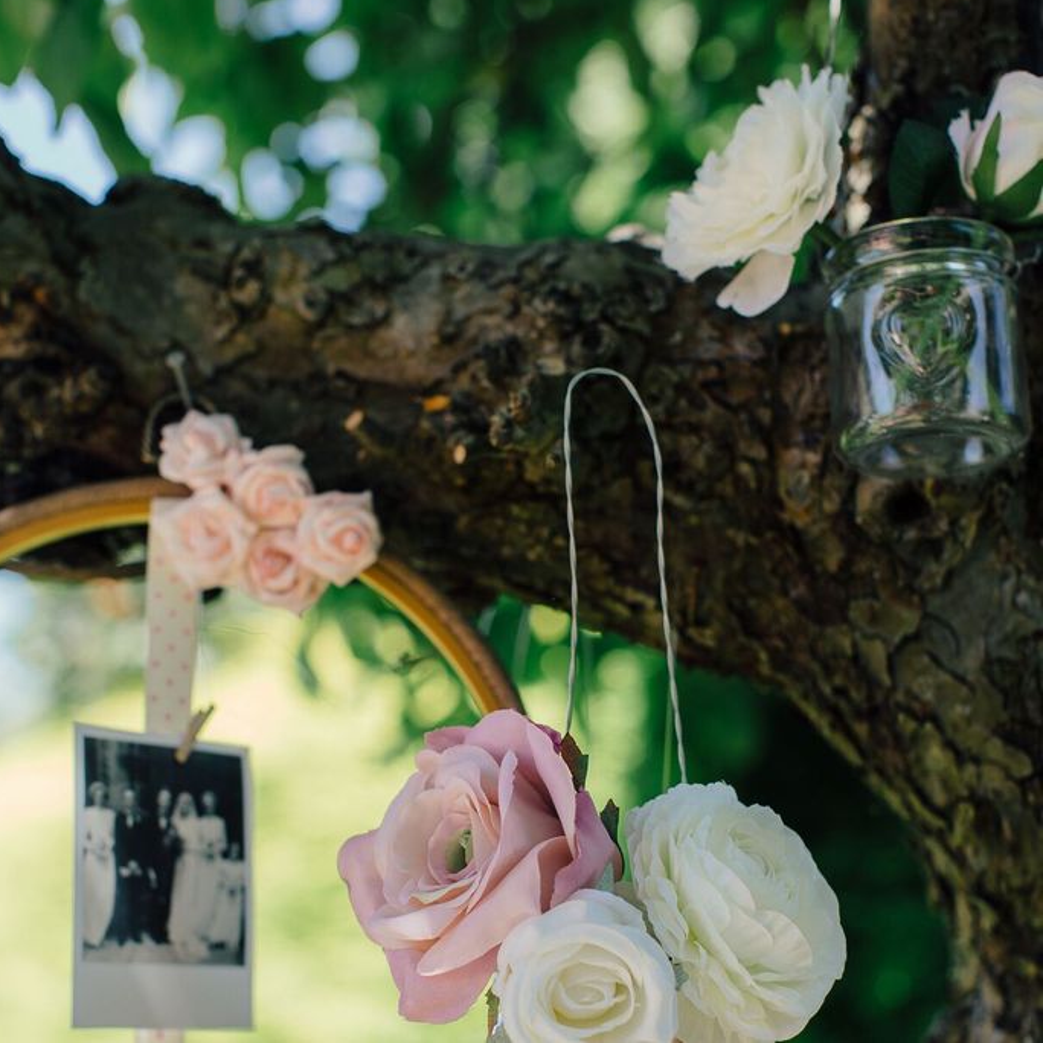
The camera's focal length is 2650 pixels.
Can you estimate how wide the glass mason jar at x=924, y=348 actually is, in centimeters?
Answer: 5.2 cm.
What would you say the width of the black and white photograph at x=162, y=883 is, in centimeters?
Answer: 5.1 cm.
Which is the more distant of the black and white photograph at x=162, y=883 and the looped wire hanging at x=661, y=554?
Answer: The black and white photograph.
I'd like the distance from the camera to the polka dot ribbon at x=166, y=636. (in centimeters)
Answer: 82.6 cm.
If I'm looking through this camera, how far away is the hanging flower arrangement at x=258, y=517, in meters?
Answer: 0.810 m.
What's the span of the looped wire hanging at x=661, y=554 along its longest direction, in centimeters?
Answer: 10.8 cm.
